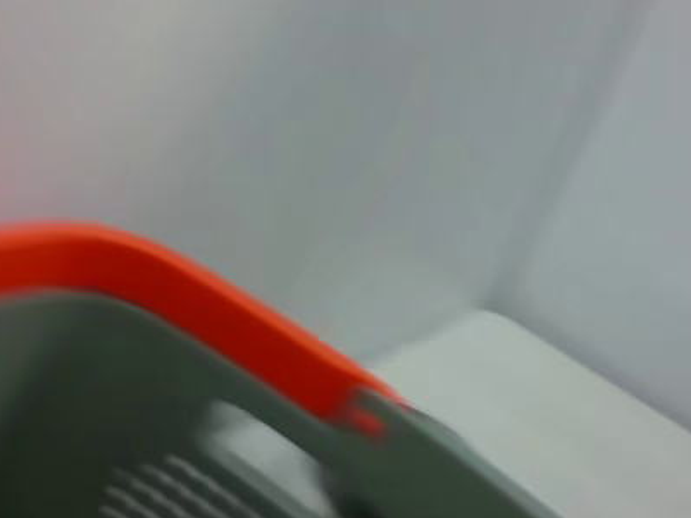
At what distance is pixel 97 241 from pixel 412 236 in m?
0.351

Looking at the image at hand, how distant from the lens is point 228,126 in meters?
0.476

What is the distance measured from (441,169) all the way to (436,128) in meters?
0.046

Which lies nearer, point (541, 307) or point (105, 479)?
point (105, 479)

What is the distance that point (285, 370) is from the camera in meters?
0.377

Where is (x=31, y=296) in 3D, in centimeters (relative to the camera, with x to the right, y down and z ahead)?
(-11.3, 1.4, 37.4)

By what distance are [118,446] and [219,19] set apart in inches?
7.01

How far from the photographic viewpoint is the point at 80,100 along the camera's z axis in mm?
393

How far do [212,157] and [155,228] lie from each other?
0.042 metres

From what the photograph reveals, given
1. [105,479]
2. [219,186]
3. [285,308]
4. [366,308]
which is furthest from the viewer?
[366,308]

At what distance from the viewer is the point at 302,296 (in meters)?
0.623

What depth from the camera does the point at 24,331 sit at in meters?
0.379

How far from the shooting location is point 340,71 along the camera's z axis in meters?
0.529

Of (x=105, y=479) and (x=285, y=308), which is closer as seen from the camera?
(x=105, y=479)

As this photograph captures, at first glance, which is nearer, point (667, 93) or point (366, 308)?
point (366, 308)

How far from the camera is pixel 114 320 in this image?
395mm

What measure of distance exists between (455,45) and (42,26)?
307 mm

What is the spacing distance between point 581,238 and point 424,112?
1.059 ft

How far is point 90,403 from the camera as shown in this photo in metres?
0.404

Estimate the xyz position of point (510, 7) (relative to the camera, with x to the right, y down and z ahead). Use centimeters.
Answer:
(9.9, -15.1, 64.8)

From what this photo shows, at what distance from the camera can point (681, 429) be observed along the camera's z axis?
0.871 metres

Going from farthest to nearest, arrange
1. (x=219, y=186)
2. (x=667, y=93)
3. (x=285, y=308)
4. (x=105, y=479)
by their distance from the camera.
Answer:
(x=667, y=93), (x=285, y=308), (x=219, y=186), (x=105, y=479)

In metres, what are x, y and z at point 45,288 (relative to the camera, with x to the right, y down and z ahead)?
(-0.109, 0.011, 0.378)
